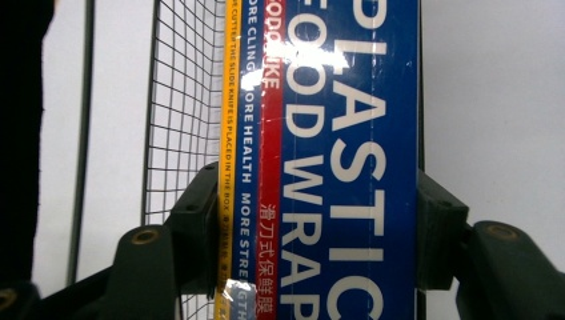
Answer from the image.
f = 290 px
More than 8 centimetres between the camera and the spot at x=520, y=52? Yes
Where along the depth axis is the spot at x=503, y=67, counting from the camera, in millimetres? About 175 millimetres from the camera.
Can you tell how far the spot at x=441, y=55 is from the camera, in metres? It's 0.186 metres away.
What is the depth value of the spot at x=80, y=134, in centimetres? Depth: 29.2 centimetres.
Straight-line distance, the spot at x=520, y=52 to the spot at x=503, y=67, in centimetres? They're about 1.2 centimetres apart.
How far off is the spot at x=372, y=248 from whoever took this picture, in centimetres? The spot at x=372, y=248 sits about 6.4 centimetres away.
